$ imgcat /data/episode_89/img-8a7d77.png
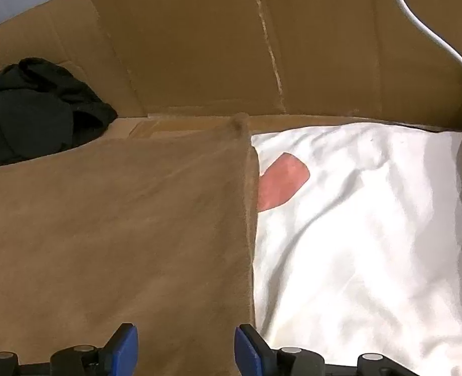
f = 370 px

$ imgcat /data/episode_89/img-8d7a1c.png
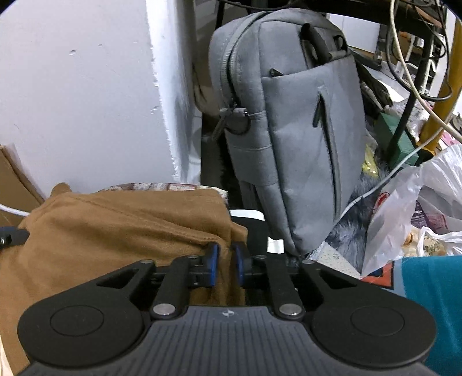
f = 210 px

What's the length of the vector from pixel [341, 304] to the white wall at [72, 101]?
0.225 m
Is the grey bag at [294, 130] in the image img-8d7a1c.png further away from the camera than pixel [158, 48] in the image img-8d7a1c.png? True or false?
True
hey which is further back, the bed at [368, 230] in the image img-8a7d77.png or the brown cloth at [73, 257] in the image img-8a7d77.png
The brown cloth lies farther out.
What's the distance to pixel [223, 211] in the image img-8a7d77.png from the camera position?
Approximately 0.314 m.
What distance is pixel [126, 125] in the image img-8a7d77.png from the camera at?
That's 0.544 m.
